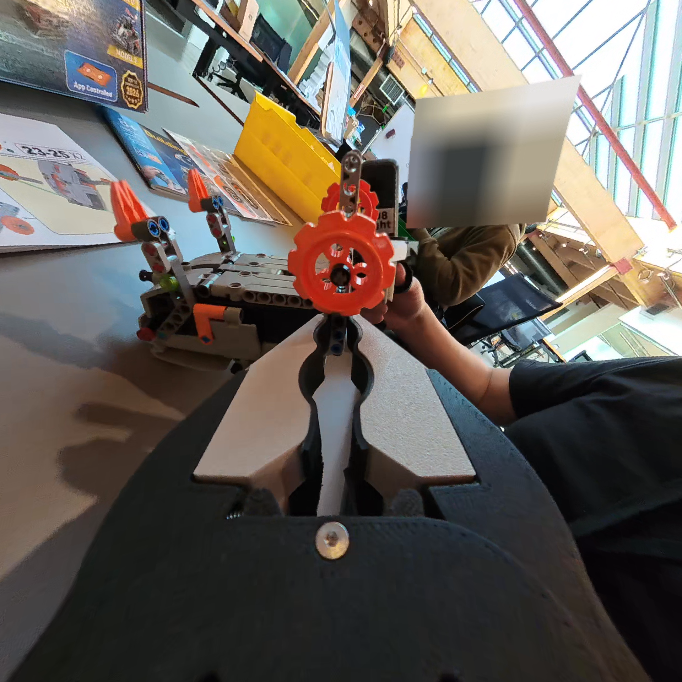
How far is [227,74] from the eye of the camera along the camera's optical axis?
4.08 m

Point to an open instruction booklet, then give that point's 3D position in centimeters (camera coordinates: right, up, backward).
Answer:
(55, 177), at (-20.8, 11.9, -20.8)

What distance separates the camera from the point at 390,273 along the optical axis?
0.354 feet

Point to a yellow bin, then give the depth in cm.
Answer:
(280, 155), 50.1 cm

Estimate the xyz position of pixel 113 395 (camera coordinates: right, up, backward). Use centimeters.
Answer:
(-11.8, -2.8, -14.9)

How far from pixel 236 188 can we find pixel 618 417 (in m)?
0.55

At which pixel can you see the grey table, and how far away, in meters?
[55,387], 0.134 meters

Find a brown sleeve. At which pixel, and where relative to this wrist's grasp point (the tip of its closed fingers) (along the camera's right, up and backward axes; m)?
(461, 258), offset (0.426, 0.277, -0.858)

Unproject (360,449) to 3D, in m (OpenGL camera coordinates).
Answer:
(0.005, -0.027, -0.072)

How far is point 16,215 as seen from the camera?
0.17m

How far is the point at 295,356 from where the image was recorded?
10.2 centimetres

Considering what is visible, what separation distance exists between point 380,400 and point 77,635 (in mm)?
70

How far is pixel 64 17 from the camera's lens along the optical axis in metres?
0.22

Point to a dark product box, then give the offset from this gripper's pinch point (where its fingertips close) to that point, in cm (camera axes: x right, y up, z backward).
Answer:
(74, 48), offset (-21.9, 22.6, -8.2)

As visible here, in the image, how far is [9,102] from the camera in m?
0.23

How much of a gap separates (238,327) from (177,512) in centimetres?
10.5

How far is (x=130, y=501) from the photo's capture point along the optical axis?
60 millimetres

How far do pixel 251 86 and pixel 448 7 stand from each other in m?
3.43

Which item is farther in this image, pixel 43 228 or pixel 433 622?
pixel 43 228

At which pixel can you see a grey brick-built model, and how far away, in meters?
(228, 291), 0.149 meters

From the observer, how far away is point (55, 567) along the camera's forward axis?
0.336 ft

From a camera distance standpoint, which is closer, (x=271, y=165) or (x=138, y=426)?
(x=138, y=426)
